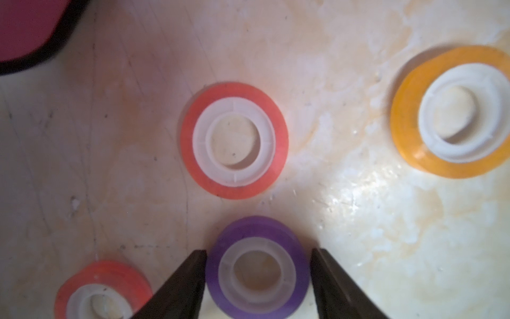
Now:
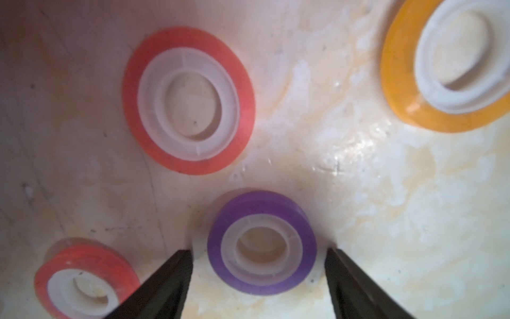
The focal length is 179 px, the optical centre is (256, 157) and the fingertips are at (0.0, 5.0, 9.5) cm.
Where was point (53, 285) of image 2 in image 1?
[72, 301]
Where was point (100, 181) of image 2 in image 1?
[141, 200]
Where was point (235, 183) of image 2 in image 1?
[262, 210]
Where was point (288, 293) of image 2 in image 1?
out of view
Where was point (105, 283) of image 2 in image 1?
[125, 302]
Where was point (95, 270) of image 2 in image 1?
[118, 287]
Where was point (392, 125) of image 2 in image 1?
[402, 169]
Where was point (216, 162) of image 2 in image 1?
[250, 189]
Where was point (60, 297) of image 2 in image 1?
[75, 315]
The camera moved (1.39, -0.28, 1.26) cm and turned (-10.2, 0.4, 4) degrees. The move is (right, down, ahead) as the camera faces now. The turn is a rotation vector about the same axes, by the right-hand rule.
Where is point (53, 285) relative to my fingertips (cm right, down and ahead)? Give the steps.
Match in image 1: (72, 301)
Lens distortion: small
With the camera's turn undone = (72, 301) rotated by (10.2, -0.4, -4) degrees = (100, 266)
Shift in x = 100 - 53 = 47 px
Pixels from centre = 100 - 256 = -156 px
Depth = (focal length * move right - pixels from centre * move ahead) / shift = (179 * 1.39 - (-156) * 1.26) / 47 = (248.81 - (-196.56)) / 47 = 445.37 / 47 = 9.5 cm
Right of the camera: about -10.8 cm
Down from the camera: about 6.4 cm
From the fingertips = (right, down, depth) - fingertips = (-10.8, 6.4, 9.5) - (0.0, 5.0, 9.5) = (-10.8, 1.4, 0.0) cm
Between the fingers? no
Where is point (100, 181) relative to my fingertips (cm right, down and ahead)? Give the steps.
Match in image 1: (141, 200)
Lens distortion: small
With the camera's turn undone = (141, 200) rotated by (10.2, -0.4, -4) degrees = (145, 175)
Shift in x = 145 - 100 = 45 px
Pixels from centre = 145 - 256 = -111 px
Depth = (focal length * move right - pixels from centre * move ahead) / shift = (179 * 1.39 - (-111) * 1.26) / 45 = (248.81 - (-139.86)) / 45 = 388.67 / 45 = 8.6 cm
Right of the camera = (x - centre x) * depth / focal length = (100 - 256) * 8.6 / 179 = -7.5 cm
Down from the camera = (y - centre y) * depth / focal length = (181 - 157) * 8.6 / 179 = 1.2 cm
From the fingertips = (right, down, depth) - fingertips = (-7.5, 1.2, 8.6) - (0.0, 5.0, 9.5) = (-7.5, -3.8, -0.9) cm
Between the fingers? no
